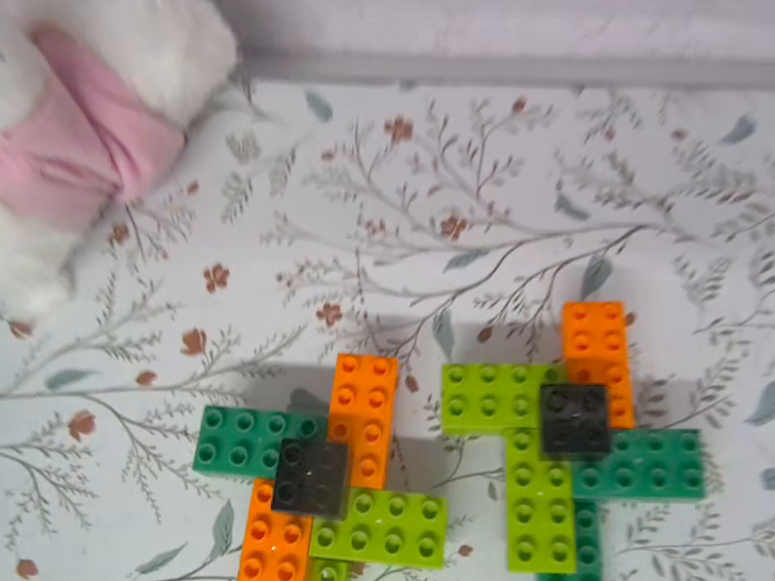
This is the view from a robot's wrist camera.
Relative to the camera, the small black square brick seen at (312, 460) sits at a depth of 32.1 centimetres.
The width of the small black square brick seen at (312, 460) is 3.5 centimetres.
